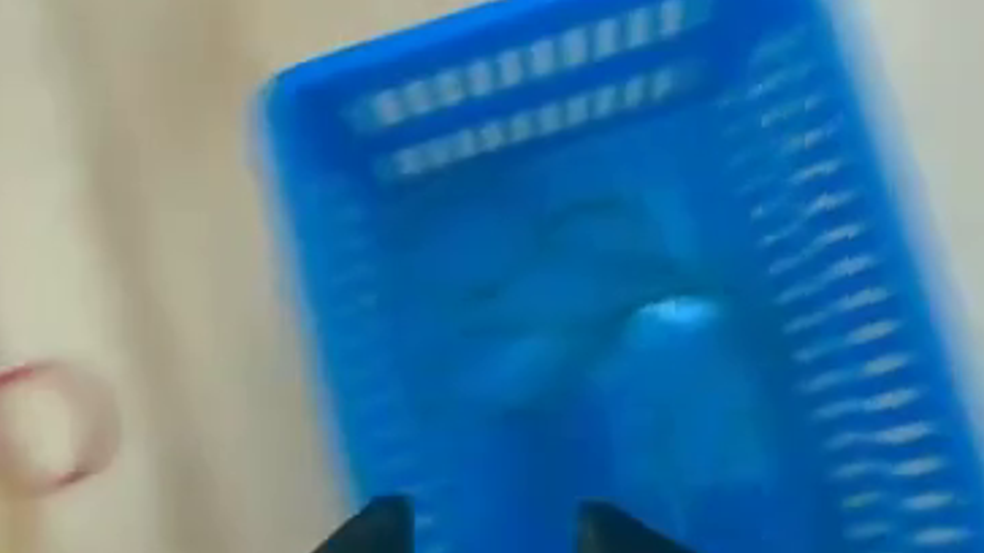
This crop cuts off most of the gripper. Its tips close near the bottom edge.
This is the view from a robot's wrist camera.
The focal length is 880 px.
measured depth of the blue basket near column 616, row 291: 21.9 centimeters.
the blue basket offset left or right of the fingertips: Right: 3.9 centimeters.
